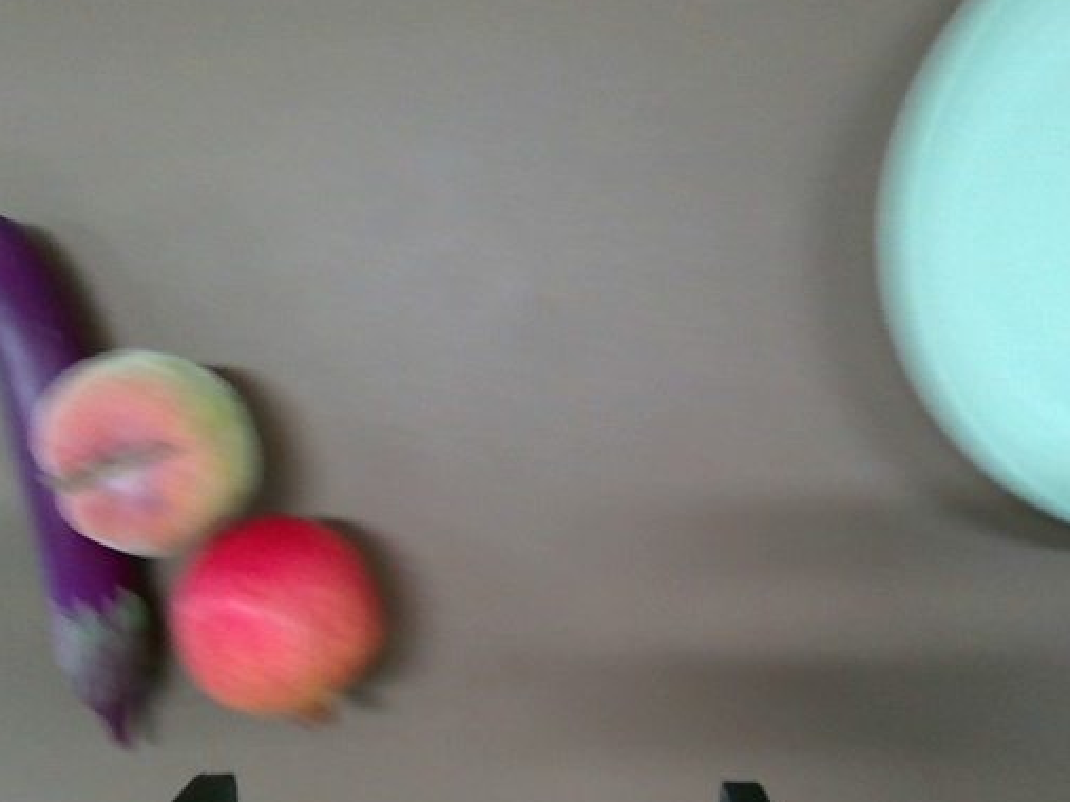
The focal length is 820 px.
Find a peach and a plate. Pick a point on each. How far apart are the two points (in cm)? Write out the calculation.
Peach: at (142, 442), depth ~ 30.7 cm
Plate: at (1043, 205), depth ~ 29.0 cm
Gap in the image plane ~ 34.1 cm
Depth gap = 30.7 - 29.0 = 1.7 cm
Total distance = sqrt(gap in the image plane**2 + depth gap**2) = sqrt(34.1**2 + 1.7**2) = 34.1 cm
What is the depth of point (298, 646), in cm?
31.7
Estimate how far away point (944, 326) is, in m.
0.292
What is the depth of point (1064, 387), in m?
0.295
